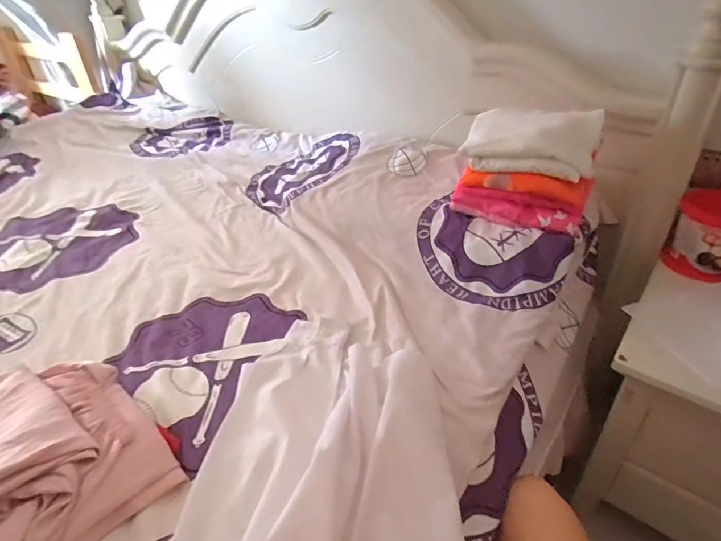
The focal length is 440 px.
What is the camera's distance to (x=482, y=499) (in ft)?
1.747

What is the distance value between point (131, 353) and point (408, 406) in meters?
0.449

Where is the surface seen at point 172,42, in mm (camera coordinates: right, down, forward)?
(-577, -702, 1391)

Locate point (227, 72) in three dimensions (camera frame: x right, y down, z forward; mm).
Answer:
(-407, -609, 1380)

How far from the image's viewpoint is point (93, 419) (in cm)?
54.5

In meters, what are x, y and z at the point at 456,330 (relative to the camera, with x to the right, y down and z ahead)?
(0.153, 0.095, 0.682)

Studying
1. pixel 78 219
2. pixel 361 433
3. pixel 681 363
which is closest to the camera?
pixel 361 433

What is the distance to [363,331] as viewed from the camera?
2.289 feet

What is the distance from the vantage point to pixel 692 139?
727mm

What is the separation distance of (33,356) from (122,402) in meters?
0.248

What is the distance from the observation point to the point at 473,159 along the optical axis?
0.742 metres

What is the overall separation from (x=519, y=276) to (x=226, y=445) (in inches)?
20.07

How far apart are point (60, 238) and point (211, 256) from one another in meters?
0.347

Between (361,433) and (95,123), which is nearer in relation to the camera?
(361,433)

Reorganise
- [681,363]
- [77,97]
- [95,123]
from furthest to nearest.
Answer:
[77,97]
[95,123]
[681,363]

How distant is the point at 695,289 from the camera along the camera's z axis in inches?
28.80

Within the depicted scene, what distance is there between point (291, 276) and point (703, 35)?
2.521 feet

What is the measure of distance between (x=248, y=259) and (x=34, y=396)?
407 millimetres

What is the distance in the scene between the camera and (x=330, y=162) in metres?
1.036

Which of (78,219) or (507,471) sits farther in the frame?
(78,219)

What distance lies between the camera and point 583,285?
0.803m

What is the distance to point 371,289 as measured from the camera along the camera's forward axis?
0.774 metres

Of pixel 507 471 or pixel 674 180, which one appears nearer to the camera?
pixel 507 471
